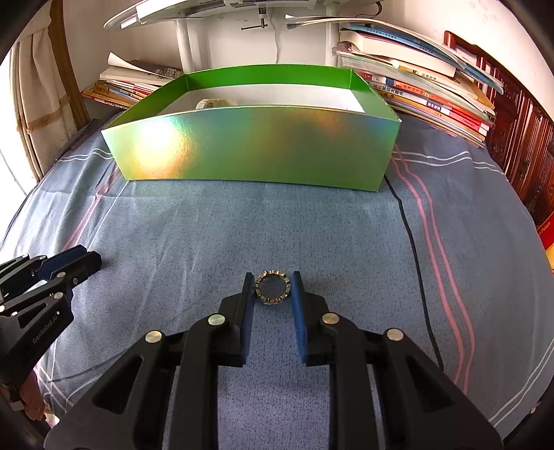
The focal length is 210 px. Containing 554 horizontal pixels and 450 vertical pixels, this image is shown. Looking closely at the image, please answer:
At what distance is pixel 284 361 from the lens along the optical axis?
10.1 centimetres

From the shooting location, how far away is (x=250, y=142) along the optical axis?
156mm

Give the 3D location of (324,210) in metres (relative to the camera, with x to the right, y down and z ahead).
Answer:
(0.040, -0.012, 0.167)

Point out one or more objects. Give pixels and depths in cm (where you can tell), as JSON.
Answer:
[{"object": "gold toothed ring", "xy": [272, 287]}, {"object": "open green box", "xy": [256, 152], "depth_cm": 16.3}]

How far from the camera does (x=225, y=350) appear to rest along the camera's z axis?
0.06m

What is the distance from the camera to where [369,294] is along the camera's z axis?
0.12 meters

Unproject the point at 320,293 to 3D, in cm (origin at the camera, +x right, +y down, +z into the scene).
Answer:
(2.9, 4.3, 12.6)

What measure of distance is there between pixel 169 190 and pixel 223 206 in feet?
0.22

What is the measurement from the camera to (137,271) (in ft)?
0.45

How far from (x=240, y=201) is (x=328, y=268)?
90 mm

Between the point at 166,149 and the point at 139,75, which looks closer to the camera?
the point at 166,149

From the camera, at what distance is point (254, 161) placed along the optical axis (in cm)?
17.0

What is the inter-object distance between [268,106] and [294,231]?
9.1 cm

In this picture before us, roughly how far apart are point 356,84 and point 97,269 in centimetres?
36.2

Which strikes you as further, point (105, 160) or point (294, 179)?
point (105, 160)

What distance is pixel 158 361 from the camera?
0.05 meters

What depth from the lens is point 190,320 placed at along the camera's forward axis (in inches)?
4.60
